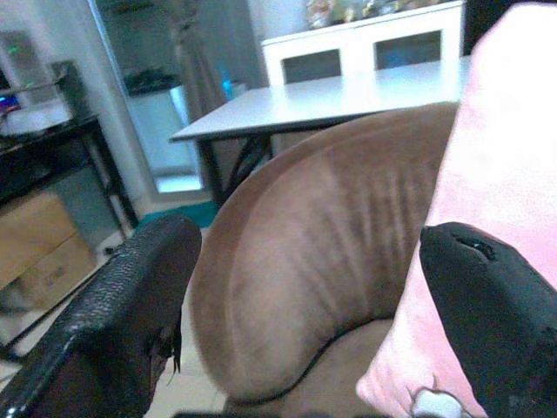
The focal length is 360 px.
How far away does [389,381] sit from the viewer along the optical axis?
0.372 meters

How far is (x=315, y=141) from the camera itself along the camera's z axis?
69.8 centimetres

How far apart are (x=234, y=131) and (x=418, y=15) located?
2.774 ft

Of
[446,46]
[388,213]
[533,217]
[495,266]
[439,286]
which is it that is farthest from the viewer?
[446,46]

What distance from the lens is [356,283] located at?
0.657 meters

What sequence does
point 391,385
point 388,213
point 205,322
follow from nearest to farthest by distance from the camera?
point 391,385 < point 205,322 < point 388,213

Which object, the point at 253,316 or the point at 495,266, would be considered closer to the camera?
the point at 495,266

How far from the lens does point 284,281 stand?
0.575 m

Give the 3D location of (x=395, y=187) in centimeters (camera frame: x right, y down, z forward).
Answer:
(20.1, -3.6, 64.1)

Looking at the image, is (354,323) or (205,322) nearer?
(205,322)

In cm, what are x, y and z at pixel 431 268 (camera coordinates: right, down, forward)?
(4.0, 1.6, 9.6)

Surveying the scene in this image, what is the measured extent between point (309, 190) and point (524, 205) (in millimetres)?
392

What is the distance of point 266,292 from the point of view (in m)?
0.552

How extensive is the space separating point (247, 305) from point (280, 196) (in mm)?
192

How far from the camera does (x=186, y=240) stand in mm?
88

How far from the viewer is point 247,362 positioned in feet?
1.742

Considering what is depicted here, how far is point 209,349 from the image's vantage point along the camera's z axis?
1.737 ft

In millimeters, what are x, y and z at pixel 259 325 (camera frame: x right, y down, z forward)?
(-37, 178, 538)

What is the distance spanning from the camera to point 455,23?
1235 mm

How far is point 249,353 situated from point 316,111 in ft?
1.931

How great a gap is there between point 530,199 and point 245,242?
389 millimetres

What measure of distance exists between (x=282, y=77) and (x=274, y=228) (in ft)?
3.249
